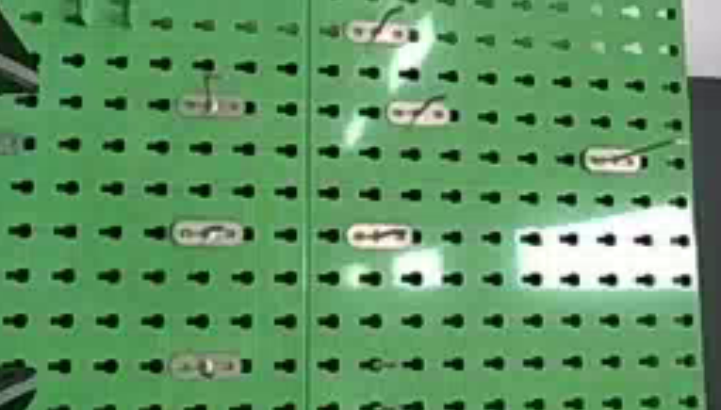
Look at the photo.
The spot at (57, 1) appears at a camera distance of 30 inches.
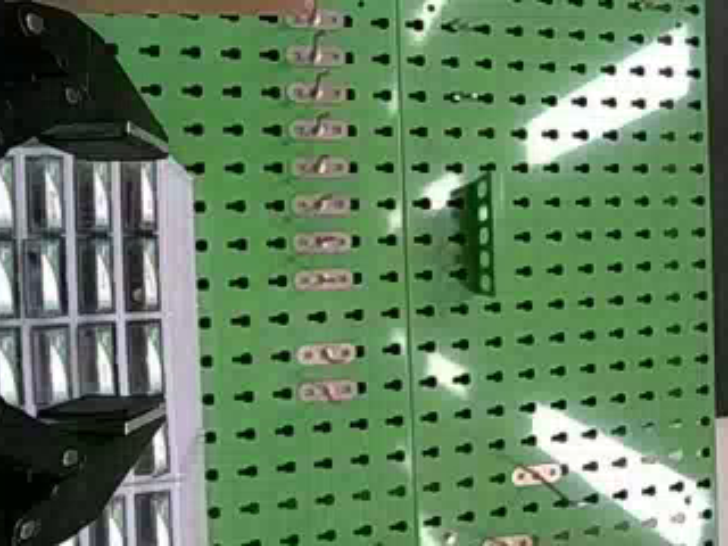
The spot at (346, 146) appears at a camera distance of 29 inches.
